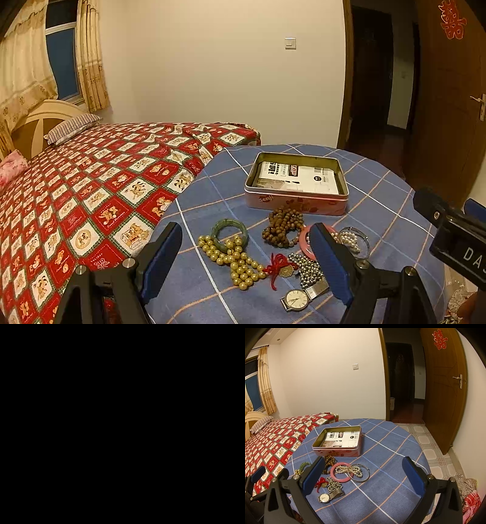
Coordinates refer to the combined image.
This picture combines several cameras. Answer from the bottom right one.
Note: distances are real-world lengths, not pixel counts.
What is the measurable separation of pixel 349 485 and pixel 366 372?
145.5 centimetres

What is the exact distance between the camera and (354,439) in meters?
0.421

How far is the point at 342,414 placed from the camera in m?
1.707

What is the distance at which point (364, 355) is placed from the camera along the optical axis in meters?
1.065

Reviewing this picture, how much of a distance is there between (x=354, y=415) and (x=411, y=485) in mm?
1577

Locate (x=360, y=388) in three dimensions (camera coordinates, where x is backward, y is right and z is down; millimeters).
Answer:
(-1383, -29, -694)

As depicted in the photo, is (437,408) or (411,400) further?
(411,400)

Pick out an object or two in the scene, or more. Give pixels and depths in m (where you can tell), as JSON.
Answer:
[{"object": "blue plaid table", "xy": [389, 480], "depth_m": 0.232}, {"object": "thin silver bangle", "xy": [361, 473]}, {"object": "wristwatch", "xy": [324, 497], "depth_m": 0.195}, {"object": "open wooden door", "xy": [444, 388]}, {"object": "open pink tin", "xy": [337, 452], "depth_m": 0.333}, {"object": "pink bangle", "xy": [341, 472]}]

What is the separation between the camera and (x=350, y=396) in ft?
4.897

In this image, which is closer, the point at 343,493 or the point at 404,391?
the point at 343,493

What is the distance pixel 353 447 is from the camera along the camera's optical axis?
0.315 metres

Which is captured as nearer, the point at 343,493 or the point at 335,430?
the point at 343,493

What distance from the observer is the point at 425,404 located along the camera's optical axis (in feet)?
4.673

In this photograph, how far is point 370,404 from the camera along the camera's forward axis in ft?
4.952

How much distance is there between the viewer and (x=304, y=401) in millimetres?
1675

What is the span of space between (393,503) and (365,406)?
1506 mm

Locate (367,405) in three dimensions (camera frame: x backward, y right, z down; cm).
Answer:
(-153.7, 8.3, -42.8)

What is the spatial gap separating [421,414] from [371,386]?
1501 millimetres
